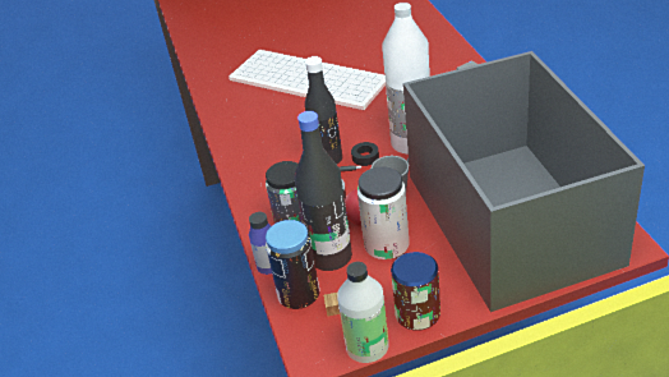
The jar seen at (293, 263) is how far from the camera?
1) 14.5 feet 2) 4.2 feet 3) 7.8 feet
2
The bottle seen at (402, 68) is how far from the camera?
1) 2.3 feet 2) 10.8 feet 3) 5.0 feet
3
The surface at (418, 151) is how far from the camera?
1) 7.0 feet 2) 4.8 feet
2
The surface at (356, 216) is how far from the camera?
1) 4.8 feet 2) 1.2 feet 3) 3.0 feet 4) 1.9 feet
1
The surface at (622, 206) is how far from the camera?
1) 4.1 feet 2) 41.4 feet 3) 19.1 feet 4) 8.8 feet
1
The surface at (434, 14) is how far from the camera?
1) 6.9 feet 2) 3.8 feet
1
the depth at the surface at (549, 267)?
1) 4.2 feet 2) 2.1 feet
1
At what distance from the camera does the surface at (347, 180) appear?
1) 1.8 feet 2) 5.3 feet 3) 3.1 feet
2
